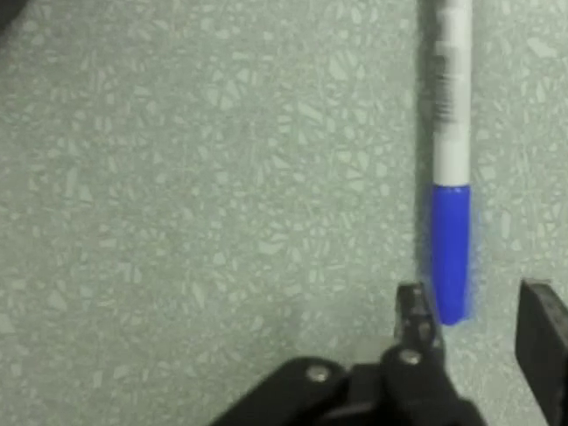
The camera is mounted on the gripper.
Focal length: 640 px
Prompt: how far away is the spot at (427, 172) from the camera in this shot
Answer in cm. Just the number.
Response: 21.8

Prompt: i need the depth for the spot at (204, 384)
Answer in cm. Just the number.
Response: 24.3

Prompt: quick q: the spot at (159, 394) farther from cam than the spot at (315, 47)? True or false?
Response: true

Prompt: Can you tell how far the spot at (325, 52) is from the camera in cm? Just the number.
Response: 21.1

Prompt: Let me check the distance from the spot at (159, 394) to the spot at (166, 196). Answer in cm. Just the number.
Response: 7.7

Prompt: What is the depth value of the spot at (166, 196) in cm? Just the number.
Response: 22.7

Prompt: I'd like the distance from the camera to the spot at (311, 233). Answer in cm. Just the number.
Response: 22.6

